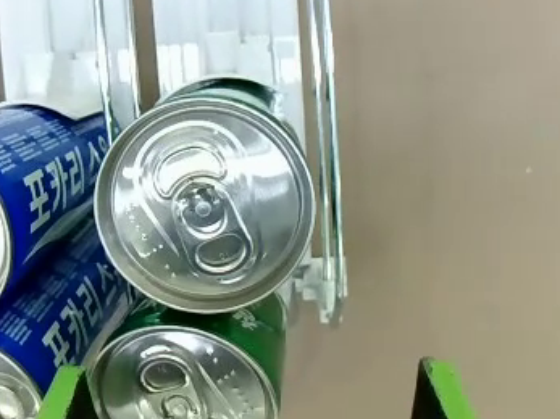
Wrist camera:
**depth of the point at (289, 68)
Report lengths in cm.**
25.8 centimeters

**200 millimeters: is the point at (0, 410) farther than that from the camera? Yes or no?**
no

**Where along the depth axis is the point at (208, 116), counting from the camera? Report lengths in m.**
0.129 meters

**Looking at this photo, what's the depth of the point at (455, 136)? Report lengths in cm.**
27.3 centimeters

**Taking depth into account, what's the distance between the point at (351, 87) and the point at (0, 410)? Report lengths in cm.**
19.9 centimeters

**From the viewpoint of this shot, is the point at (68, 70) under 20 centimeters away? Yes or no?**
no

